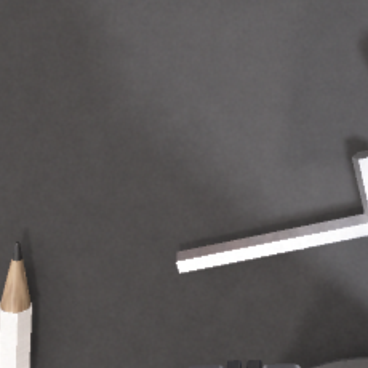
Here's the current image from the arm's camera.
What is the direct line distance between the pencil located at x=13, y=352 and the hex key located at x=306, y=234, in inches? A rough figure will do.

3 inches

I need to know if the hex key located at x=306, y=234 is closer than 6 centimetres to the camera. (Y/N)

N

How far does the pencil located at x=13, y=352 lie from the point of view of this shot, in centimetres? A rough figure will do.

17 centimetres

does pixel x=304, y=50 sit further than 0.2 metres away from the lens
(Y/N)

N

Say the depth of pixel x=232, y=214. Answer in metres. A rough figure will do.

0.15 metres

